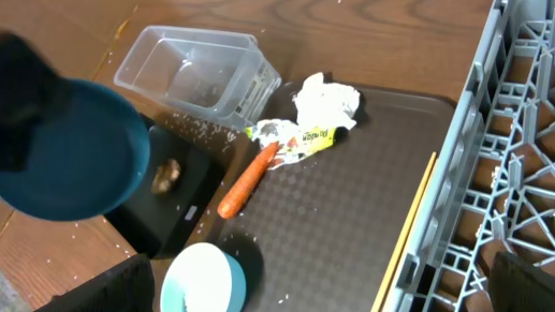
So how far away from us is the pale blue cup at pixel 202,258 in this picture? Answer in a sentence.
Looking through the camera, the pale blue cup at pixel 202,258 is about 47.3 cm away.

How far to the left or right of where the gripper is pointing is the pale blue cup at pixel 202,258? Answer in a sentence.
The lateral offset of the pale blue cup at pixel 202,258 from the gripper fingertips is 16.8 cm to the left.

